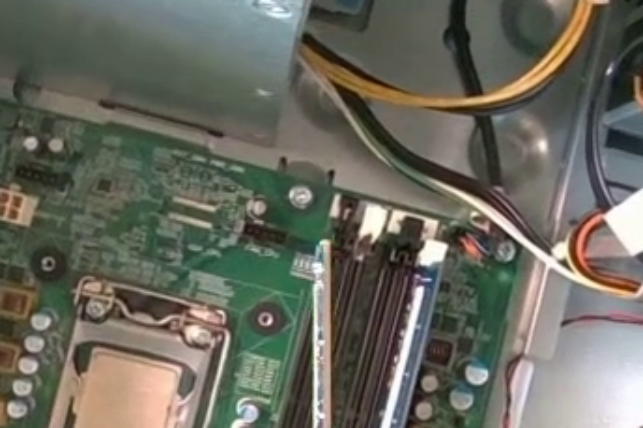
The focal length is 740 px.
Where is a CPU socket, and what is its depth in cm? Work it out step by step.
Pixel: (146, 352)
Edges: (60, 381), (210, 417)
Size in the image = sqrt((210 - 60)^2 + (417 - 381)^2) = 154 px
True size ≈ 5.1 cm
Depth = focal length * true size / size in the image = 740 * 5.1 / 154 = 24.5 cm
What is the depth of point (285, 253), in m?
0.253
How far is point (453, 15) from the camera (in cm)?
26.6
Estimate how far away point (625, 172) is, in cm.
26.6
